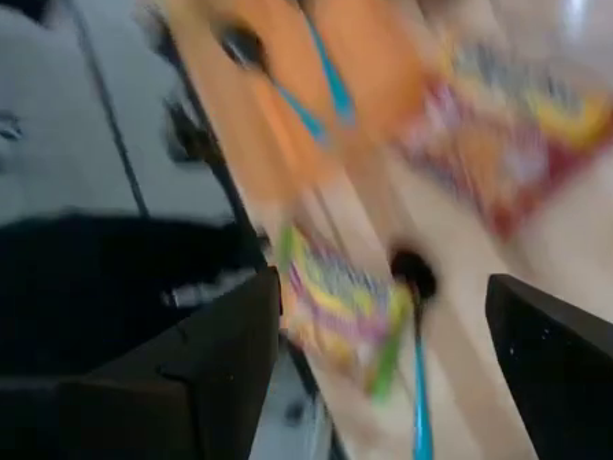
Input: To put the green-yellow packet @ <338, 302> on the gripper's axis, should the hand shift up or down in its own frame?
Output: down
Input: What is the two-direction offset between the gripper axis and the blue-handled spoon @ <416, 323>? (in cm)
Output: right by 5.0, down by 16.6
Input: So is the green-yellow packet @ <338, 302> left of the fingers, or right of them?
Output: left
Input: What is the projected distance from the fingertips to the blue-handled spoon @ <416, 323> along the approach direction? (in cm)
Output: 23.2
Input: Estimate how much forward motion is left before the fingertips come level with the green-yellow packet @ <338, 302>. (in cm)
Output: 27.6
